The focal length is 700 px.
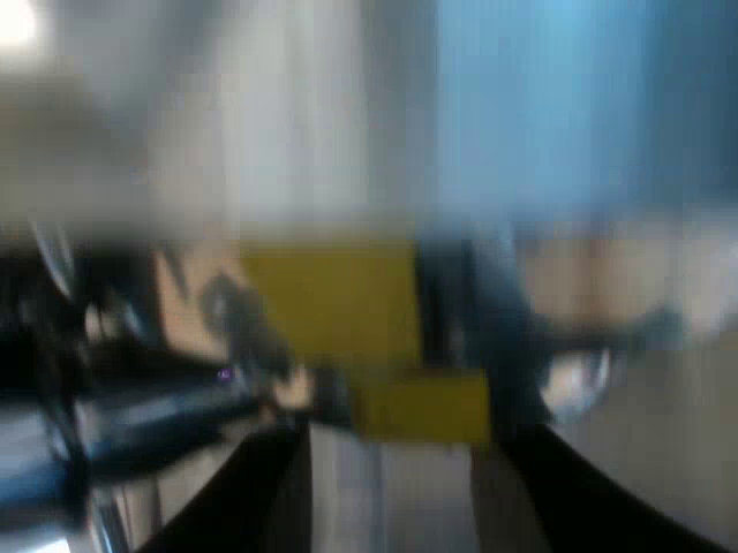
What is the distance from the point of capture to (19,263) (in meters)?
0.147

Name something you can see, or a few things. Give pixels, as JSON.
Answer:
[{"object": "blurred yellow panel", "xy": [334, 305]}]

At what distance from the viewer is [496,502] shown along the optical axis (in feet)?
0.316

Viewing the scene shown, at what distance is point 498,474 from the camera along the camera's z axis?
93mm
